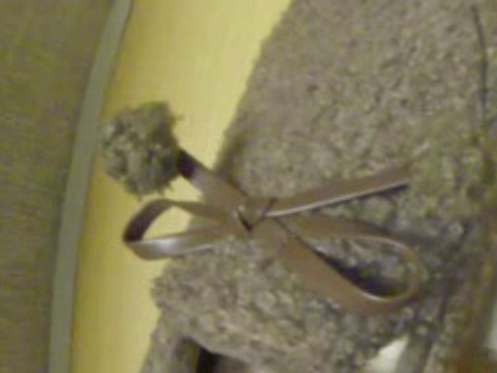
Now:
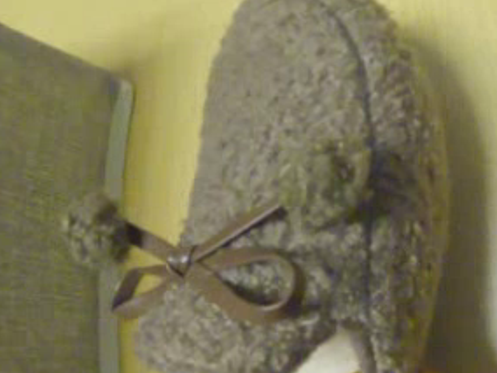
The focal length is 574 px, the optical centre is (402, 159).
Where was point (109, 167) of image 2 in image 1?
[93, 75]
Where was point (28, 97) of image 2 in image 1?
out of view
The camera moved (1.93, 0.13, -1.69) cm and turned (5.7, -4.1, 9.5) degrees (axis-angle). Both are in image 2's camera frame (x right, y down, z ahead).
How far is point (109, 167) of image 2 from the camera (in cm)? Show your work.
Same point in image 1: (93, 75)
Lens distortion: too large to triangulate
Estimated depth ~ 26.0 cm
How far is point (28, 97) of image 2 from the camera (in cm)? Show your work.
Same point in image 1: out of view, so can't triangulate
Estimated depth ~ 21.8 cm
